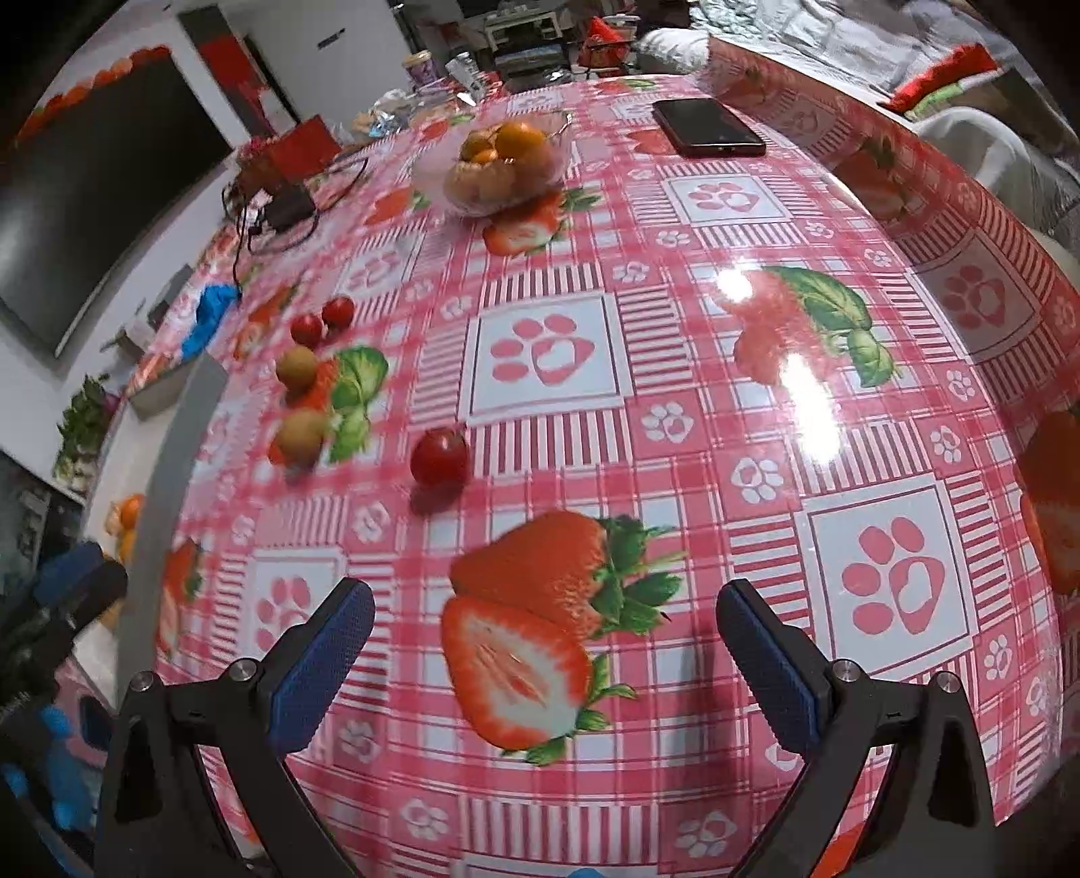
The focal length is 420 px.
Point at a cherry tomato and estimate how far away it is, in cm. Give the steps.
Pixel: (440, 455)
Endpoints: (436, 428), (442, 484)
Span in pixels = sqrt((442 - 436)**2 + (484 - 428)**2) = 56 px
Real span ~ 2.1 cm
Depth = focal length * real span / span in pixels = 420 * 2.1 / 56 = 15.8 cm
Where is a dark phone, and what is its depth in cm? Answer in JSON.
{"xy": [699, 126], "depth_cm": 25.8}
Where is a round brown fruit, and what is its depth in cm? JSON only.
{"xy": [302, 434], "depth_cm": 18.1}
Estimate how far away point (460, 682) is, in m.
0.13
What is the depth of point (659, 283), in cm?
18.8
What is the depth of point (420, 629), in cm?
14.0
